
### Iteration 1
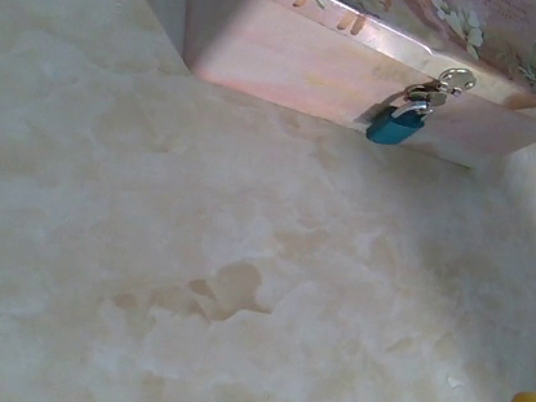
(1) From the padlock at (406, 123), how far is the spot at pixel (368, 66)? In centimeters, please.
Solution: Approx. 4.9 centimetres.
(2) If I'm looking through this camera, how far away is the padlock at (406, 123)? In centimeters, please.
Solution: Approx. 29.2 centimetres.
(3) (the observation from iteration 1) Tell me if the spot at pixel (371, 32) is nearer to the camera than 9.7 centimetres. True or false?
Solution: False.

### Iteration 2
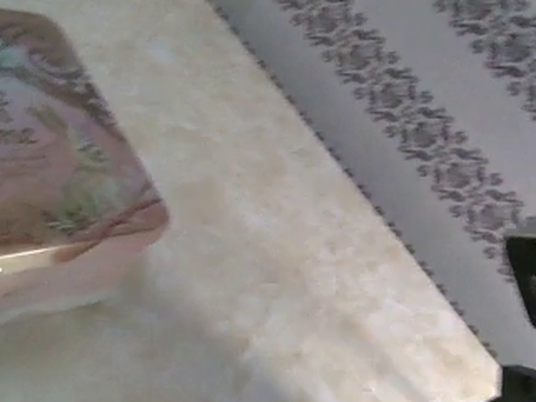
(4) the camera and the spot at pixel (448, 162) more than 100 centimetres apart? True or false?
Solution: False.
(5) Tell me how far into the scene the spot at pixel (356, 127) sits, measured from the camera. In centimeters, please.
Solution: Approx. 79.7 centimetres.

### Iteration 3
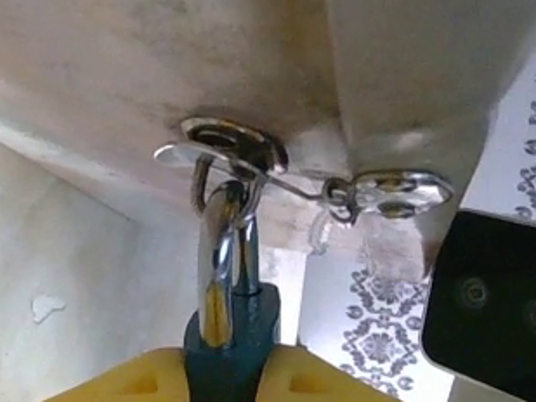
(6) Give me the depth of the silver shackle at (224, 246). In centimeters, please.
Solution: Approx. 8.9 centimetres.
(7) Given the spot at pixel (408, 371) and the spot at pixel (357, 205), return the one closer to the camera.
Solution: The spot at pixel (357, 205).
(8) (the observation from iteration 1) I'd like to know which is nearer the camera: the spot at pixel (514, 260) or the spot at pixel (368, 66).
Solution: The spot at pixel (368, 66).
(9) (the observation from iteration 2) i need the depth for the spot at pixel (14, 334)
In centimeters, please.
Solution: Approx. 38.1 centimetres.
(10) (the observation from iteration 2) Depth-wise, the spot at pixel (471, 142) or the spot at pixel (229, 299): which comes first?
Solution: The spot at pixel (229, 299).
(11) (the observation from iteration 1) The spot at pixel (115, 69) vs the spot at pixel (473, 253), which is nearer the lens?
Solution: The spot at pixel (115, 69).
